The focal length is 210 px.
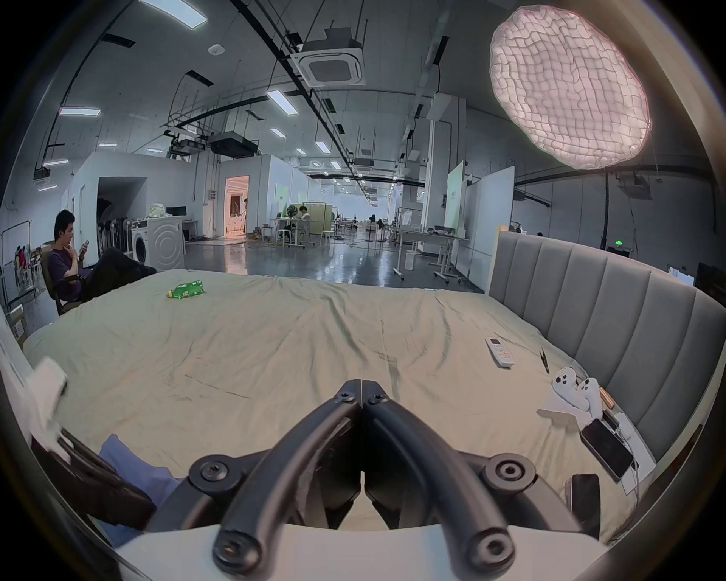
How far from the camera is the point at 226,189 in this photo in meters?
6.117

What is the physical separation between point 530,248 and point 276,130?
823.3cm

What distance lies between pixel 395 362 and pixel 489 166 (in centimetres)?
835.0

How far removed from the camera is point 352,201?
7.030m

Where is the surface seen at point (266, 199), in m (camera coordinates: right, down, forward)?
(-3.231, -3.055, 6.286)

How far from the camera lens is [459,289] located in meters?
2.978

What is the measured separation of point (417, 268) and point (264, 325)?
376.5cm

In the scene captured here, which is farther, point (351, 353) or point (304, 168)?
point (304, 168)

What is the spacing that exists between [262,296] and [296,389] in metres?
0.527

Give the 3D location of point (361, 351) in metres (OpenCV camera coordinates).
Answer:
(-0.004, 0.147, 0.506)

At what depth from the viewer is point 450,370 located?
452mm

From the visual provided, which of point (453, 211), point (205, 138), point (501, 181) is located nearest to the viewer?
point (501, 181)

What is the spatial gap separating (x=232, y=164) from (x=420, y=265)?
7258 mm

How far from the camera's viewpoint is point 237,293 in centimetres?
78.6

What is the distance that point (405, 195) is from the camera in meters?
6.864

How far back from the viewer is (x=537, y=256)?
2.153 feet

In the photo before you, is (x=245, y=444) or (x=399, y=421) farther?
(x=245, y=444)

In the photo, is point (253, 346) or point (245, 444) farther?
point (253, 346)

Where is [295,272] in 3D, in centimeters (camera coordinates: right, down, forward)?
(-107.5, -29.8, 331.1)

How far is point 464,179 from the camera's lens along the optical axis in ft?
11.554

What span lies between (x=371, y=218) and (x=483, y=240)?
462.5cm

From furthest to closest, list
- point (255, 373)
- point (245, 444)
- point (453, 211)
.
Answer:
point (453, 211), point (255, 373), point (245, 444)

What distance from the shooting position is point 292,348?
488 mm
